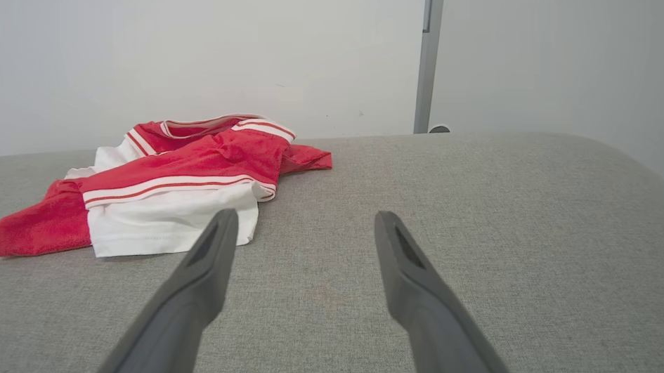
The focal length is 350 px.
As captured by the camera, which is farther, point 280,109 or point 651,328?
point 280,109

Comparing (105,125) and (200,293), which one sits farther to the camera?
(105,125)

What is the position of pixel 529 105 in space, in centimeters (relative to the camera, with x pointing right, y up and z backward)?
(37.6, 15.5, -68.8)

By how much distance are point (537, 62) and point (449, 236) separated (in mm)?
528

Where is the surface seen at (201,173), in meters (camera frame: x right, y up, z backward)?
(-0.121, 0.012, -0.312)

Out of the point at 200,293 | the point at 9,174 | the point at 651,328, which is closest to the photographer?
the point at 200,293

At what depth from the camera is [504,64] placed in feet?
2.13

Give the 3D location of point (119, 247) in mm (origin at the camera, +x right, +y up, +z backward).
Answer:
(-168, -48, -258)

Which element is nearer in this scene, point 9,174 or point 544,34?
point 9,174

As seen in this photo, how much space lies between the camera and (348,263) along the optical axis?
0.26 meters

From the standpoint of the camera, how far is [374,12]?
57.7cm

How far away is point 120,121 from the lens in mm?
660

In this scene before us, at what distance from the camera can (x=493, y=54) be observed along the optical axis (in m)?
0.64

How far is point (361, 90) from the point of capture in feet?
2.10

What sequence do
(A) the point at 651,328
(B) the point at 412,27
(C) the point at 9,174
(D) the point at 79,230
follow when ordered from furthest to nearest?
(B) the point at 412,27, (C) the point at 9,174, (D) the point at 79,230, (A) the point at 651,328

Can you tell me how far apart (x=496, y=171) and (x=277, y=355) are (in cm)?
28.5

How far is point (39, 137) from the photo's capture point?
67.4cm

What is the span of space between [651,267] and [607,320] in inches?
2.90

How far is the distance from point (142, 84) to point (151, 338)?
2.260ft

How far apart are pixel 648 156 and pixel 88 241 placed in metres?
0.98

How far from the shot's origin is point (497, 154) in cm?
40.2

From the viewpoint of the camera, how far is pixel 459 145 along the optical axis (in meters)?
0.43

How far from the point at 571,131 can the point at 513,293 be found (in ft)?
2.03
